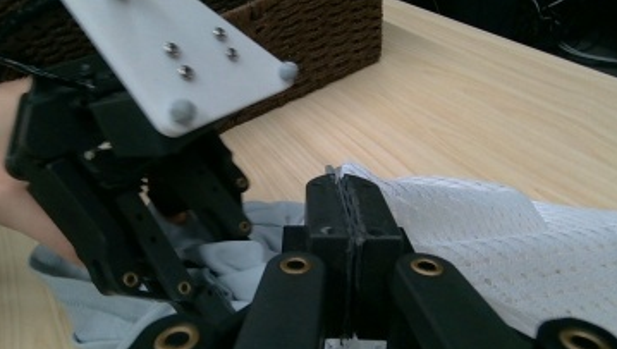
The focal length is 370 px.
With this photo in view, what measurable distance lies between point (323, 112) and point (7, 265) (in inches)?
12.09

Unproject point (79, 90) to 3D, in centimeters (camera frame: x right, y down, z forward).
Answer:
(-8.8, -3.3, 14.2)

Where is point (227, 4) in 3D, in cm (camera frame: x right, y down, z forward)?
(-11.9, -25.0, 54.7)

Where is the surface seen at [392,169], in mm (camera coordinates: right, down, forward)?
(71, -4, 317)

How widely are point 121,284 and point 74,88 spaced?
3.04 inches

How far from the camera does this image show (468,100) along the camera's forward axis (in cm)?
36.6

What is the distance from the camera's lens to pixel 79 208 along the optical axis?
0.12m

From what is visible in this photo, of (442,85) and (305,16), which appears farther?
(442,85)

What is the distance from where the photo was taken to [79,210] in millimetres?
123

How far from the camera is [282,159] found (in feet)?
1.12

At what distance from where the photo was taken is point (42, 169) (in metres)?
0.12

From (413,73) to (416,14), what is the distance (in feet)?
0.46

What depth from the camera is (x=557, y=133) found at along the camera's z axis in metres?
0.32

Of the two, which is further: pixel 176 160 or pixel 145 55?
pixel 176 160

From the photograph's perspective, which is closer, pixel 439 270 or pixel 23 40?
pixel 439 270

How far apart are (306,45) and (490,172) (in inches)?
8.05

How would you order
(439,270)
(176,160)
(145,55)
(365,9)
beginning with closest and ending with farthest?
(439,270)
(145,55)
(176,160)
(365,9)

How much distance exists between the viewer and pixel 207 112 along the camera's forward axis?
0.393 feet

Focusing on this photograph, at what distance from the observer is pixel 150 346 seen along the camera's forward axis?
0.176 feet

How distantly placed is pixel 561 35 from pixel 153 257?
5.493 ft

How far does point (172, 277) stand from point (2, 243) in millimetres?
265

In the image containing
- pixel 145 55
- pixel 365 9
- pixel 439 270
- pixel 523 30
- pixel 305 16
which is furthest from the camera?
pixel 523 30

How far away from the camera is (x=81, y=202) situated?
0.402 feet
